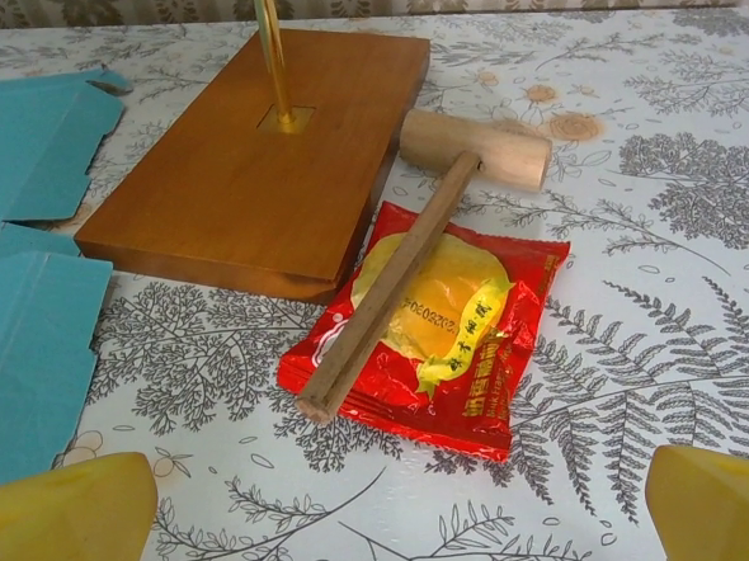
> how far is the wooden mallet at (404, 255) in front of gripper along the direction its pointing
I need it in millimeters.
101 mm
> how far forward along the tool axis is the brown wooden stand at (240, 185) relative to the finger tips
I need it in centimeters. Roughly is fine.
16 cm
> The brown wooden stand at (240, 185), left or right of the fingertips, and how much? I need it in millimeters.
left 72 mm
